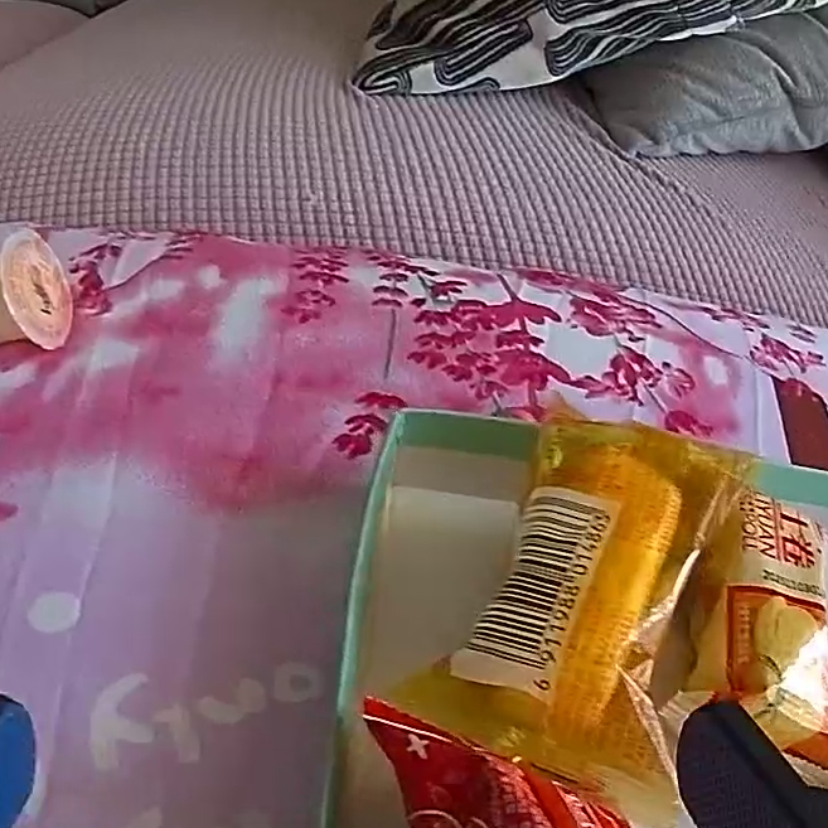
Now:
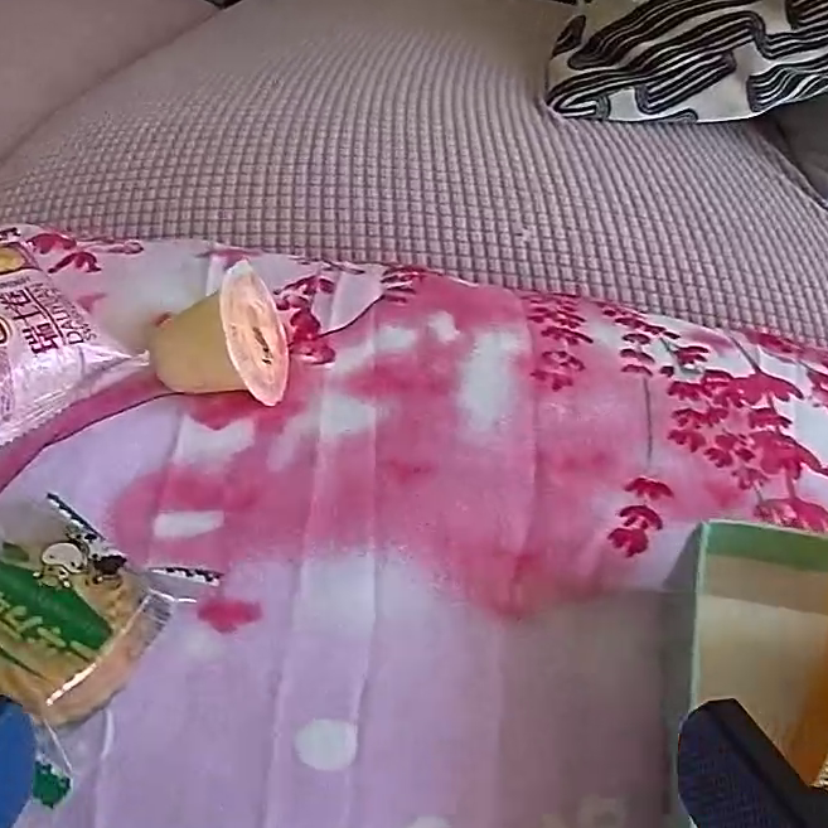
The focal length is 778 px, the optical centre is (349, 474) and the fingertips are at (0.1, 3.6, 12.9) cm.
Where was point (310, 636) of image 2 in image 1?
[53, 527]
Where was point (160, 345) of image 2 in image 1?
out of view
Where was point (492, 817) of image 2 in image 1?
[190, 674]
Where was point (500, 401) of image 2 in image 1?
[249, 334]
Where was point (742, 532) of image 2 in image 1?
[440, 422]
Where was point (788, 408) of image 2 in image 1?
[541, 330]
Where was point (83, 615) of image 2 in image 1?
out of view
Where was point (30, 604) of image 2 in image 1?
out of view
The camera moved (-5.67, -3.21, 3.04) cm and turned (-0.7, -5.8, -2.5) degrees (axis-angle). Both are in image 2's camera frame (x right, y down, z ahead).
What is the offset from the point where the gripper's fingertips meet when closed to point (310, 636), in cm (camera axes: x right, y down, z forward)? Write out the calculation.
In image 1: (53, 527)
Lens distortion: too large to triangulate
Depth ≈ 19.9 cm
Right of the camera = (x - centre x) × depth / focal length = (310 - 349) × 19.9 / 778 = -1.0 cm
Down from the camera = (y - centre y) × depth / focal length = (636 - 474) × 19.9 / 778 = 4.1 cm
From the fingertips = (right, down, depth) - fingertips = (-1.0, 4.1, 19.9) - (0.1, 3.6, 12.9) = (-1.1, 0.5, 7.0) cm
Would closing now pinch that exact spot? no
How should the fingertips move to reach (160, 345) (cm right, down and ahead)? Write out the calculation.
In image 1: out of view, so can't triangulate
Depth ≈ 25.2 cm
Right of the camera ≈ -6.3 cm
Down from the camera ≈ -4.3 cm
From the fingertips = (right, down, depth) - fingertips = (-6.3, -4.3, 25.2) - (0.1, 3.6, 12.9) = (-6.4, -7.9, 12.3) cm
Would closing now pinch that exact spot? no
